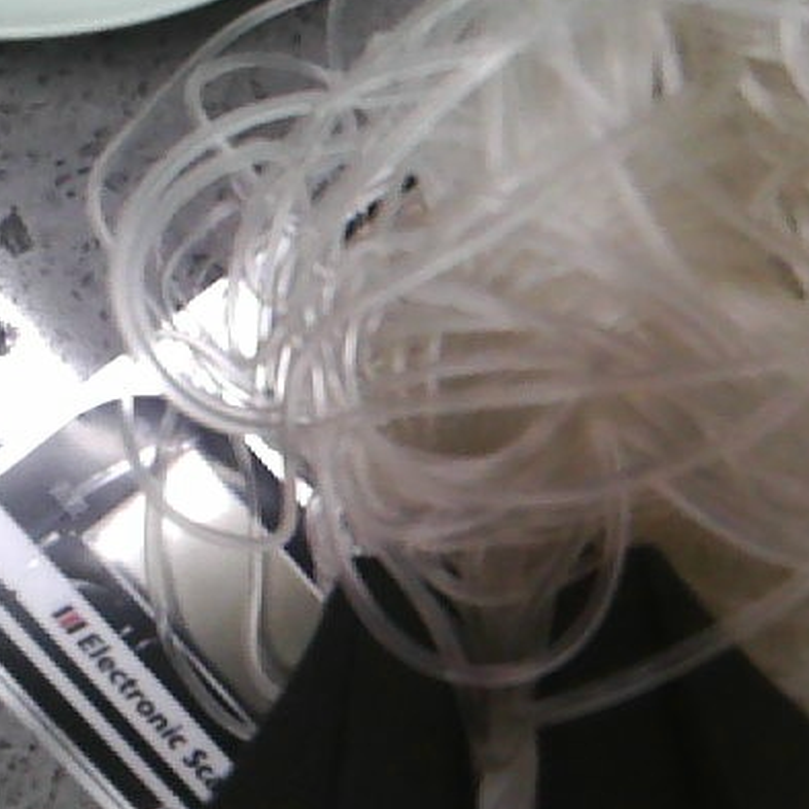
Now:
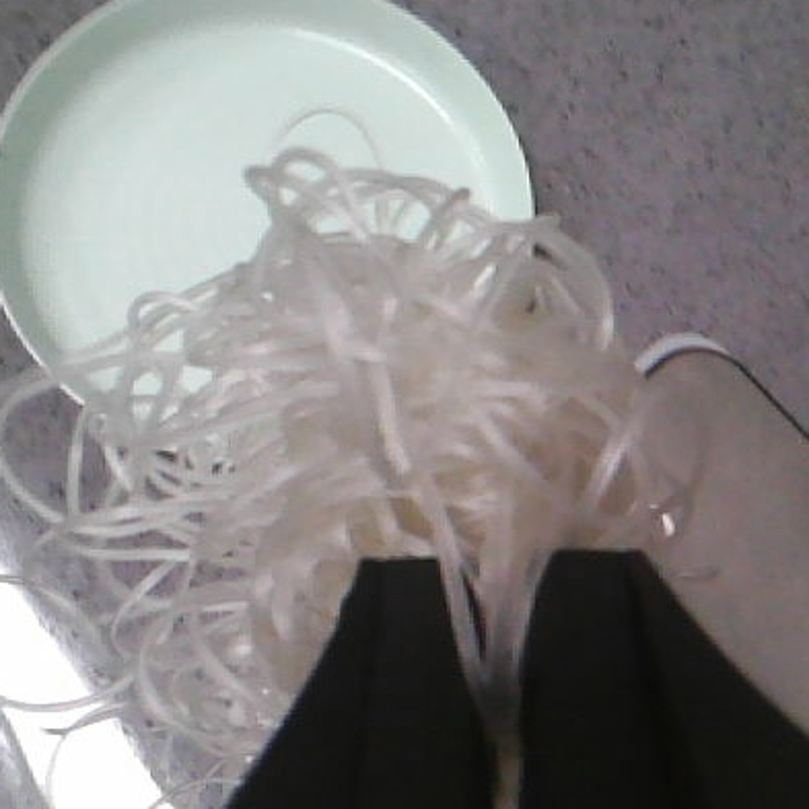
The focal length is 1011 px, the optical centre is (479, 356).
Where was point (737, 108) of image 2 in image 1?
out of view
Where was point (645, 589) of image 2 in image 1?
on the gripper
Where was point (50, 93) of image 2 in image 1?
out of view
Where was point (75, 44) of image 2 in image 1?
out of view
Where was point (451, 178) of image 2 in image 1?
out of view
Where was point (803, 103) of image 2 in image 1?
out of view
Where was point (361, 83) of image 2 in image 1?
out of view
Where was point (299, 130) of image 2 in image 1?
out of view
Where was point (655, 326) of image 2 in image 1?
out of view
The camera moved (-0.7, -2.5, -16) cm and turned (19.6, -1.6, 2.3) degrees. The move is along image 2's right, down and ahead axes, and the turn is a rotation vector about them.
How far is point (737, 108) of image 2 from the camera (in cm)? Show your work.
Match in image 1: out of view, so can't triangulate
Depth ≈ 41.8 cm
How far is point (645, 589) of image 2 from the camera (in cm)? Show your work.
Match in image 1: it moves with the camera, so can't triangulate
Depth ≈ 9.8 cm
